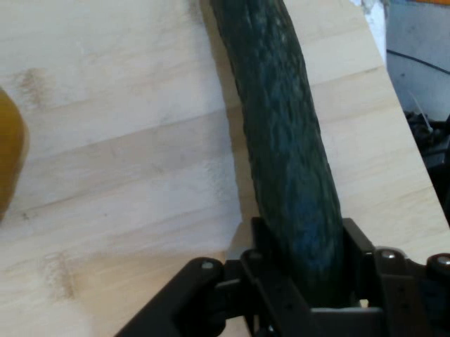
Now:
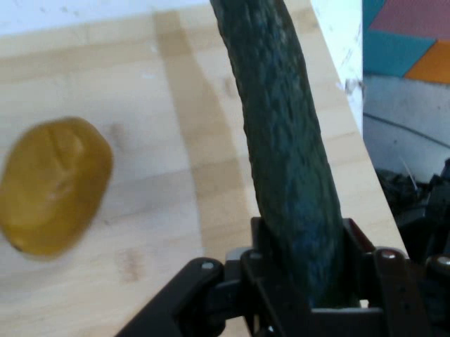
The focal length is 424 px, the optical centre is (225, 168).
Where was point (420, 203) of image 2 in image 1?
[437, 148]
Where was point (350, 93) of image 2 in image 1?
[368, 12]
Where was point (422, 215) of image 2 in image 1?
[441, 162]
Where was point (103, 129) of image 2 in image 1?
[12, 80]
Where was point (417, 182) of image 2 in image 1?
[429, 121]
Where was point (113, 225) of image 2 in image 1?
[34, 219]
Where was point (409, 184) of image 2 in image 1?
[421, 123]
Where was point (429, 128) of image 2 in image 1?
[440, 58]
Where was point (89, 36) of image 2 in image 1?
out of view
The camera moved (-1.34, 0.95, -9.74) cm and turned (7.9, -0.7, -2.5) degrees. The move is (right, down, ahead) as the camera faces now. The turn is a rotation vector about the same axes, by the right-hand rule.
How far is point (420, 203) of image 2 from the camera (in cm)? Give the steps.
Match in image 1: (437, 148)
Lens distortion: small
With the camera's turn undone = (437, 148) rotated by (-7.9, 0.7, 2.5) degrees = (444, 216)
Parallax in x = 444 - 420 = 24 px
Pixels from centre = 444 - 225 = 219 px
Depth = (focal length · move right - pixels from centre · move ahead) / parallax = (424 · (-1.34) - 219 · (-9.74)) / 24 = (-568.16 - (-2133.06)) / 24 = 1564.9 / 24 = 65.2 cm
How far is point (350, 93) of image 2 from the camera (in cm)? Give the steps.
Match in image 1: (368, 12)
Lens distortion: small
With the camera's turn undone = (368, 12) rotated by (-7.9, 0.7, 2.5) degrees = (373, 81)
Parallax in x = 373 - 350 = 23 px
Pixels from centre = 373 - 225 = 148 px
Depth = (focal length · move right - pixels from centre · move ahead) / parallax = (424 · (-1.34) - 148 · (-9.74)) / 23 = (-568.16 - (-1441.52)) / 23 = 873.36 / 23 = 38.0 cm
